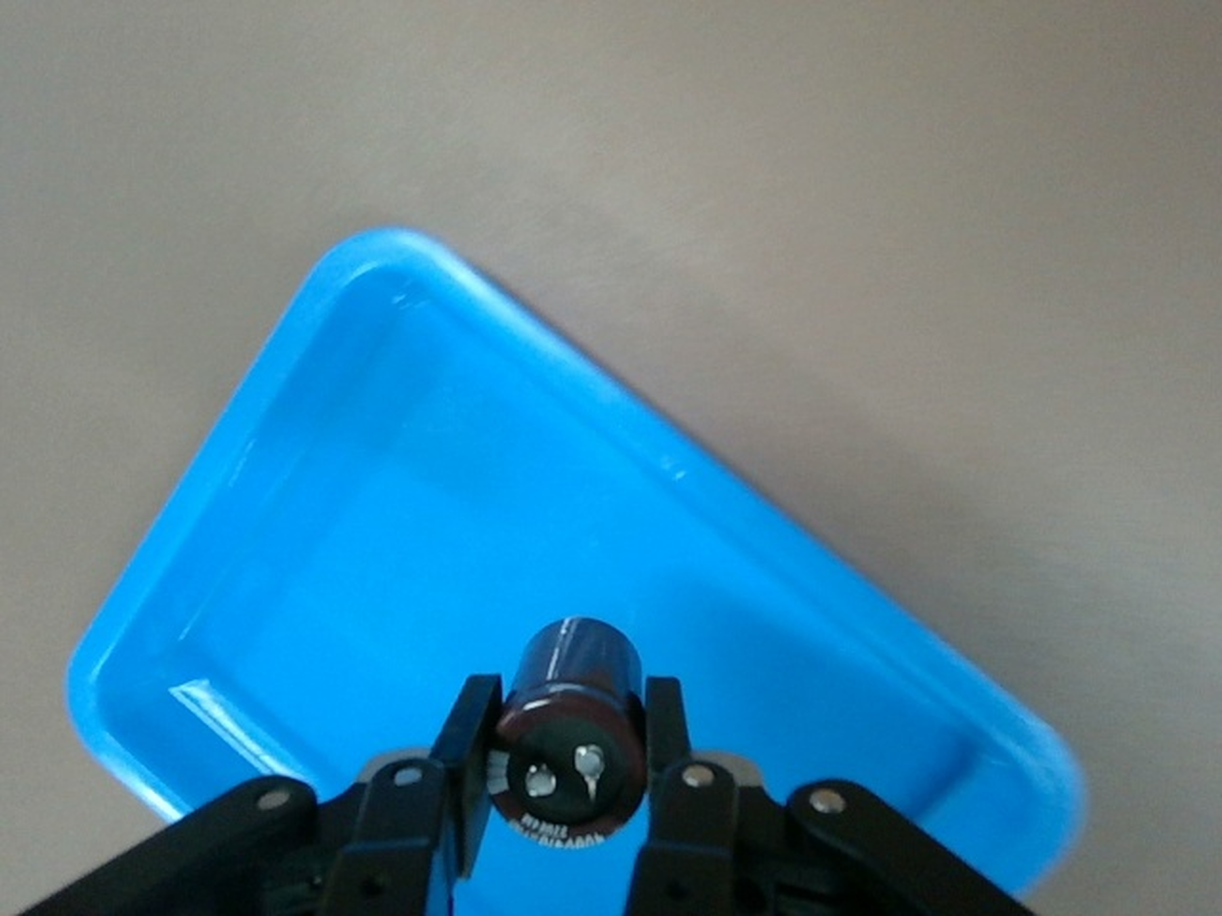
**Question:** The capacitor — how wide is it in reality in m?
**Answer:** Approx. 0.027 m.

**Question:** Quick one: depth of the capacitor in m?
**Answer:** Approx. 0.131 m.

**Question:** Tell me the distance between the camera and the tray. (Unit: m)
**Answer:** Approx. 0.307 m.

